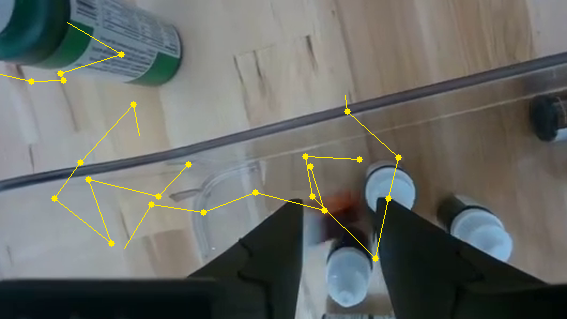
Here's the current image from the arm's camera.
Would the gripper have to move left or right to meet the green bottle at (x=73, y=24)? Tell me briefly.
Left!
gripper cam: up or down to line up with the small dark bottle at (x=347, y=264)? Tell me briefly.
Should be down.
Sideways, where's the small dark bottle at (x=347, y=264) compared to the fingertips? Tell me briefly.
0.003 m right.
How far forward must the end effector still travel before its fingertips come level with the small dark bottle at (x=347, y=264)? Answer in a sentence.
The small dark bottle at (x=347, y=264) is 0.011 m ahead.
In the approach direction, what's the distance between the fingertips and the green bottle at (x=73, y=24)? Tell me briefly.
Still 0.019 m.
